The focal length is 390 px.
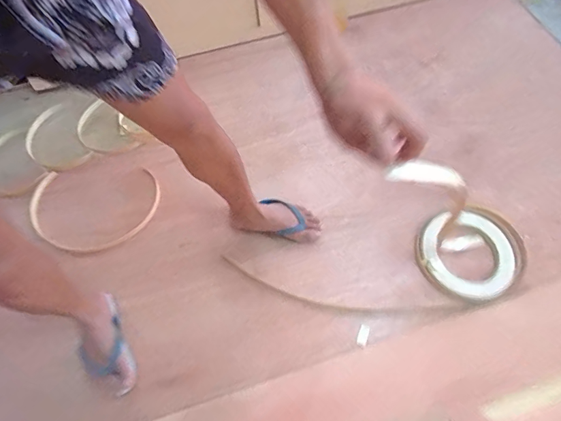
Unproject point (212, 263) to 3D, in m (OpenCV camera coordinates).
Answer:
(-0.183, 0.142, 1.017)

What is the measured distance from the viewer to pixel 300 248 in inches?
41.58

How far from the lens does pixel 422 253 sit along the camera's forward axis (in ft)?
3.25

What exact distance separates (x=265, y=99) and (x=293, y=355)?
803 mm

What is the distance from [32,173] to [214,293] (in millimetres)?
711

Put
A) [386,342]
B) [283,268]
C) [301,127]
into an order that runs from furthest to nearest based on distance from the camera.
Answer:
[301,127]
[283,268]
[386,342]

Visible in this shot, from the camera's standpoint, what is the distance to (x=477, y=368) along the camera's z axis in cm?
84.1

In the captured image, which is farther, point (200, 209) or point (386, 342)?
point (200, 209)

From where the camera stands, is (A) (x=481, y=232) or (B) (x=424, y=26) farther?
(B) (x=424, y=26)

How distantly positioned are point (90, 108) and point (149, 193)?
37.4cm

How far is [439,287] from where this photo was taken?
3.169 feet

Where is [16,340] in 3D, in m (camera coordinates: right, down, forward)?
(-0.737, 0.364, 1.049)

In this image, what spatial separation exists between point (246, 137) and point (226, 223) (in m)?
0.33

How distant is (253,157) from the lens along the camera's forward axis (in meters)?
1.22

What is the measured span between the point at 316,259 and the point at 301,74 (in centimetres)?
60.2

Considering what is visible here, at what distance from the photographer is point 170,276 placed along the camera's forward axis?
101.2cm

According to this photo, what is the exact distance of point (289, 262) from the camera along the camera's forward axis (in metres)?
1.03

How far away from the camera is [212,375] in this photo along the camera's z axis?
0.92 metres

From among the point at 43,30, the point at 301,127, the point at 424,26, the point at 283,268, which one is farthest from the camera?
the point at 424,26

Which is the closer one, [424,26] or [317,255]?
[317,255]

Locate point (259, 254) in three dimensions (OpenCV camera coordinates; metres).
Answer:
(-0.059, 0.118, 1.031)

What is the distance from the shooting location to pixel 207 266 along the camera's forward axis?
1.02 metres

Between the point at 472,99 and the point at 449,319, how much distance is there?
794mm
